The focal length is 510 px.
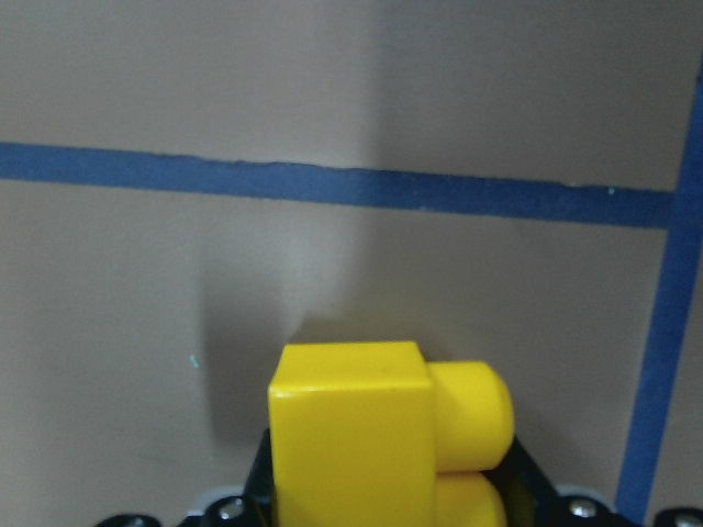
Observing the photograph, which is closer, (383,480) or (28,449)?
(383,480)

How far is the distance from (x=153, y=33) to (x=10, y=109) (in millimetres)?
52

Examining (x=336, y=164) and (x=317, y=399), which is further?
(x=336, y=164)

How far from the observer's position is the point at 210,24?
0.497ft

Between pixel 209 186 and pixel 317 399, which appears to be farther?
pixel 209 186

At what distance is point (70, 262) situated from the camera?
6.49 inches

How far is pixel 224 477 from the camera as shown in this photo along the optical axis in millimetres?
176

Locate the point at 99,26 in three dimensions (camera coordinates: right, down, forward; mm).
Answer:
(-78, -71, 153)

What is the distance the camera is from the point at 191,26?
0.498ft

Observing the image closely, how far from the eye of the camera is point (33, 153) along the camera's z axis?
159 mm

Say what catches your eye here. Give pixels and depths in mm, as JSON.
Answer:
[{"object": "yellow brick", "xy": [374, 427], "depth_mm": 124}]

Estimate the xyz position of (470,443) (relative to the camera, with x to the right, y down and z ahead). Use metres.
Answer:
(0.030, 0.047, 0.132)

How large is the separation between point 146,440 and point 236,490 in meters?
0.035

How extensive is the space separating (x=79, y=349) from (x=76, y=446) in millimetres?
35

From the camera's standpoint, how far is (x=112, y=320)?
0.550ft

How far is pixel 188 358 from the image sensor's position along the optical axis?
0.169 metres

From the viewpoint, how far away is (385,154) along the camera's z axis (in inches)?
6.01
